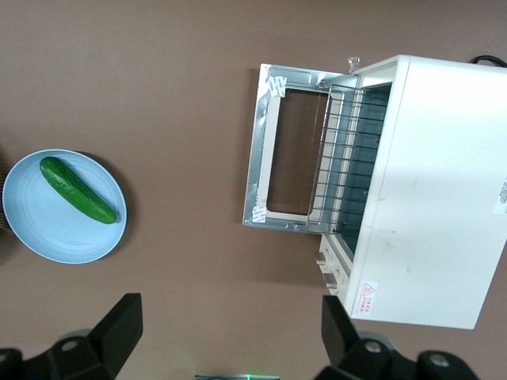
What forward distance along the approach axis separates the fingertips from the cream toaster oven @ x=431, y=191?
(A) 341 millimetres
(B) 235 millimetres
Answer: (B)
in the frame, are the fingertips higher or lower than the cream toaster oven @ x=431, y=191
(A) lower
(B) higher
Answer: (A)
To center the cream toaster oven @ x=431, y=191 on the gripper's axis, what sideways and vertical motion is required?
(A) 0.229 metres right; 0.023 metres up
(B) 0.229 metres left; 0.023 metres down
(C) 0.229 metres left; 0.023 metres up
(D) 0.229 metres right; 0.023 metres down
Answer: (A)
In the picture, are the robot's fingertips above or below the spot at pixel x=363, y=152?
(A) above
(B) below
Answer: (B)
